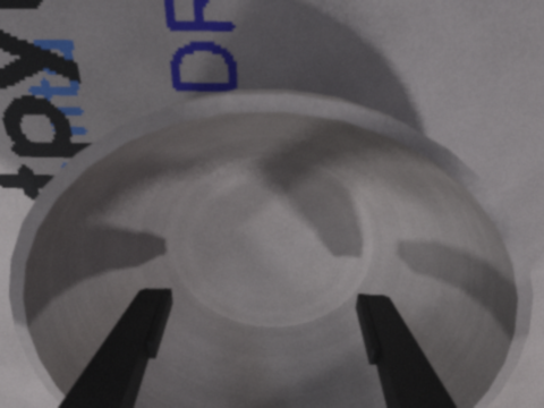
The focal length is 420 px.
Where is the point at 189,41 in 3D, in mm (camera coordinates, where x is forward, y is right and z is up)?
(106, -21, 41)

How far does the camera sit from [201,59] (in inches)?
4.24

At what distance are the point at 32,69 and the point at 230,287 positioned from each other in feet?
0.274

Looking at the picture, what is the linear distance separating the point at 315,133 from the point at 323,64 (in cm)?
2.0

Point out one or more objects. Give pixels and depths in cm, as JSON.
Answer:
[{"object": "bowl", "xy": [271, 255], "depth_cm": 13.1}]

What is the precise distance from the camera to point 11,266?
0.087m

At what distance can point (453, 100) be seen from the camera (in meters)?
0.111

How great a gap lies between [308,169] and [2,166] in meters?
0.089

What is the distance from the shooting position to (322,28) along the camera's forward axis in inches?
4.08

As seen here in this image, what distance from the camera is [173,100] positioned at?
0.113m

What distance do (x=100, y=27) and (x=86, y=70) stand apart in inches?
0.46

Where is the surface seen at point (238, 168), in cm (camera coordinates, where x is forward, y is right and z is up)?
(11.7, -0.9, 1.0)

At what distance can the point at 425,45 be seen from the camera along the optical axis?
0.105 m

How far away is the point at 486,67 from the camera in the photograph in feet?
0.351

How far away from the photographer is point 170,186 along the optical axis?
0.115 m
